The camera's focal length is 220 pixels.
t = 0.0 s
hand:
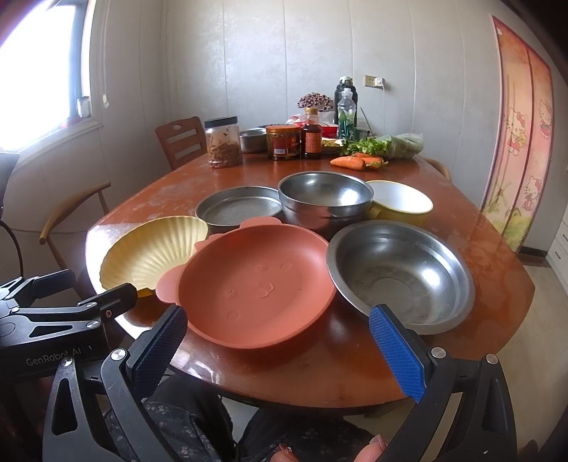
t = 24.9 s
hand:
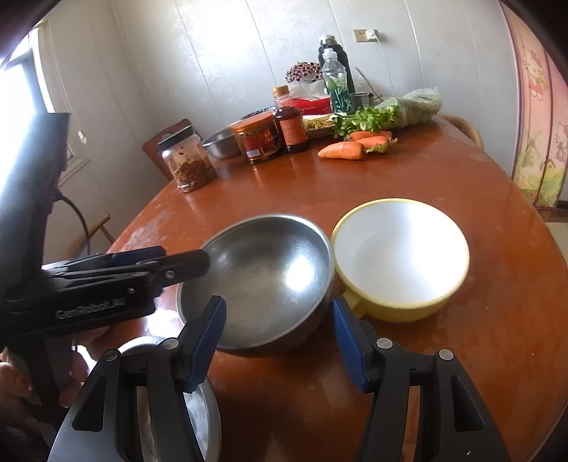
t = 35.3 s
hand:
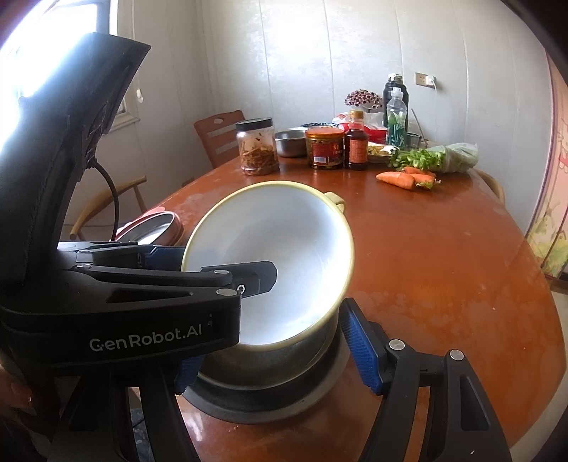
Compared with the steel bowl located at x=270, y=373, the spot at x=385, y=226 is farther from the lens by 8.0 inches.
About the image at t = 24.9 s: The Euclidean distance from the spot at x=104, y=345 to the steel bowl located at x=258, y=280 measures 10.0 inches.
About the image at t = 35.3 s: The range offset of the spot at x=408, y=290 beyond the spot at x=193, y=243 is 2.4 inches.
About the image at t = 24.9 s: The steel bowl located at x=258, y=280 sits 7.0 inches from the camera.
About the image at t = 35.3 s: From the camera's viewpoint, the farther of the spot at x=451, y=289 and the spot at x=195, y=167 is the spot at x=195, y=167.
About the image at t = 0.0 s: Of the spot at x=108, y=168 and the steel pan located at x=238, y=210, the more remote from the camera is the spot at x=108, y=168.
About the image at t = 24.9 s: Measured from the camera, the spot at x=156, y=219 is 16.9 inches away.
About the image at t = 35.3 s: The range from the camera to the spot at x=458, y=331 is 6.2 inches.
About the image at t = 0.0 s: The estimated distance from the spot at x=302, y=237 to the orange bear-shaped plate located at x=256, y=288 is 3.0 inches.
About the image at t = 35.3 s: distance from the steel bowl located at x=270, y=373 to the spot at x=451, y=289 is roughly 9.2 inches
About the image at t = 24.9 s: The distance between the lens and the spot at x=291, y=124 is 16.1 inches.
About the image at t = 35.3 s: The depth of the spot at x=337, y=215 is 5.0 inches.
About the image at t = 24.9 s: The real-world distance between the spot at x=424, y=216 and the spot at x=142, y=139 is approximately 60.9 inches.
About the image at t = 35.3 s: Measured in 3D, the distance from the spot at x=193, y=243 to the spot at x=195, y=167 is 56.2 inches.
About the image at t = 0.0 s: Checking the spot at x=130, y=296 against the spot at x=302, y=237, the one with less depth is the spot at x=130, y=296.
